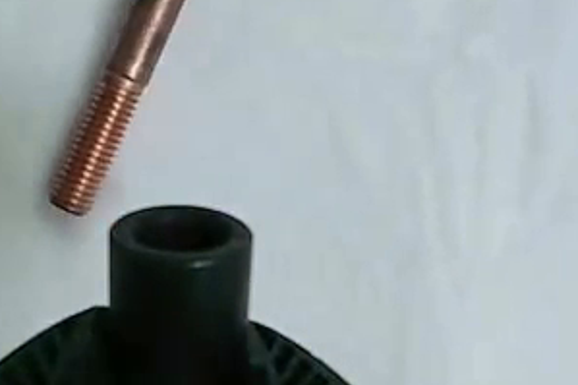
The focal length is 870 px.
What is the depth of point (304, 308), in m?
0.19
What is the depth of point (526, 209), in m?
0.19
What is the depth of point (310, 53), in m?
0.19
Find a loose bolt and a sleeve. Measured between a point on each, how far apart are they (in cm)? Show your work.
Loose bolt: at (151, 47), depth ≈ 17.7 cm
Sleeve: at (178, 306), depth ≈ 11.6 cm
Difference across the image ≈ 4.7 cm
Depth difference = 17.7 − 11.6 = 6.1 cm
Distance = √(difference across the image² + depth difference²) = √(4.7² + 6.1²) = 7.7 cm
